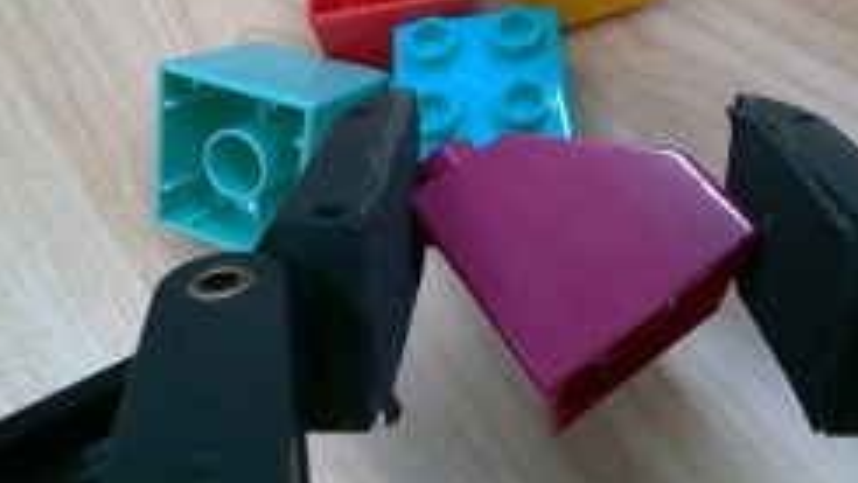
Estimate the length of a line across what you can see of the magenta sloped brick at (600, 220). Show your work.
Real size ≈ 3.3 cm
Edge pixels: (480, 305), (690, 159)
Size in pixels = √((690 − 480)² + (305 − 159)²) = 256 px
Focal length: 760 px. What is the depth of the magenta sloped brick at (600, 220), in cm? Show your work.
Depth = focal length × real size / size in pixels = 760 × 3.3 / 256 = 9.8 cm
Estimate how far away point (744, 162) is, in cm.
9.9
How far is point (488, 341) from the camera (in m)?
0.134
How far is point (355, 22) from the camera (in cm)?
14.8
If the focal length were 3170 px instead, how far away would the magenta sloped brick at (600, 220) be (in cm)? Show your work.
Depth = focal length × real size / size in pixels = 3170 × 3.3 / 256 = 40.9 cm
